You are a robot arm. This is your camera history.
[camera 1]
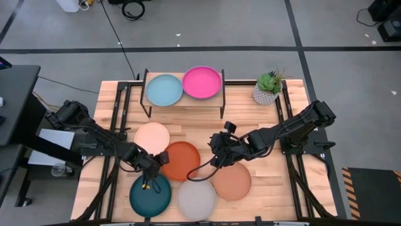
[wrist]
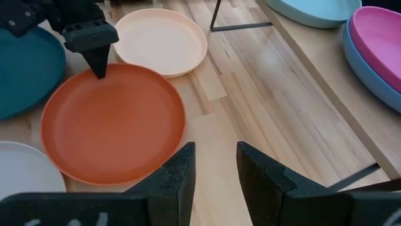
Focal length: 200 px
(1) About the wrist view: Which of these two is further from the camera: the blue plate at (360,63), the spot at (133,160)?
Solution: The spot at (133,160)
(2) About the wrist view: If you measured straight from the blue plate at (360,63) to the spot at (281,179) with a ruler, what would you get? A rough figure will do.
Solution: 237 millimeters
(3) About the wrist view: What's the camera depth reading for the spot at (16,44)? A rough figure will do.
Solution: 346 millimeters
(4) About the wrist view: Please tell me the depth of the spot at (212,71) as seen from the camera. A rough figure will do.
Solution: 413 millimeters
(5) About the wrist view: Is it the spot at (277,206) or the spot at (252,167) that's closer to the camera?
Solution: The spot at (277,206)
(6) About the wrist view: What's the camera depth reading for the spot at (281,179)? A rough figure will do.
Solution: 66 millimeters
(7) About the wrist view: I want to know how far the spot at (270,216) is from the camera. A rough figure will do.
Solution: 70 millimeters
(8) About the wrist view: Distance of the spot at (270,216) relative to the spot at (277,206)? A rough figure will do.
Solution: 8 millimeters
